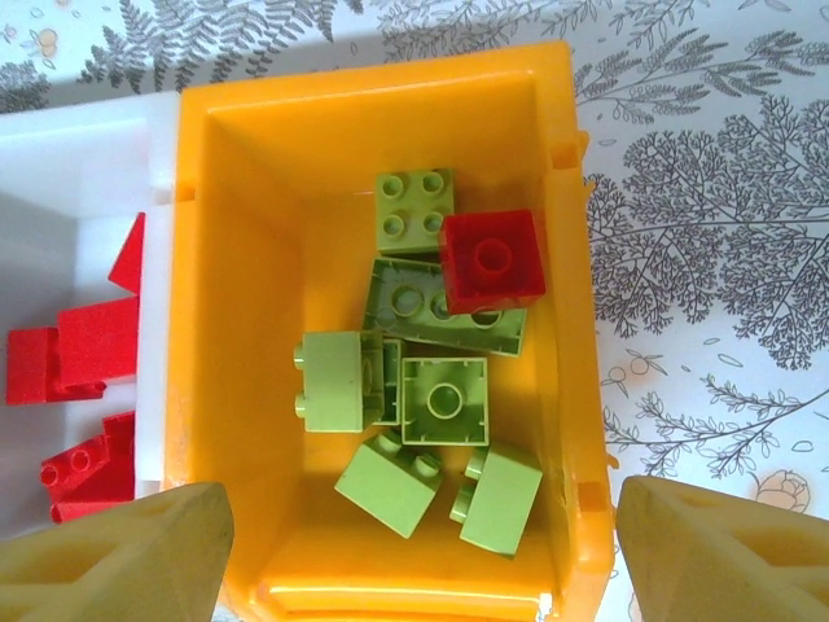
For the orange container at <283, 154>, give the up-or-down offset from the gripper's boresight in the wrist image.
About 46 mm up.

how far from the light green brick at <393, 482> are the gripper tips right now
Something like 86 mm.

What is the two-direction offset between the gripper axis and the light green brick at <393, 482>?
It's 9 mm to the left and 56 mm down.

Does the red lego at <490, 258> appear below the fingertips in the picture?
No.

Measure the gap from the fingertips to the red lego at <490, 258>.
About 103 mm from the red lego at <490, 258>.

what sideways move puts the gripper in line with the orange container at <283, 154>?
Close to 48 mm to the left.

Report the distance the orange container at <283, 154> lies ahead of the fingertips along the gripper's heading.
117 mm forward.

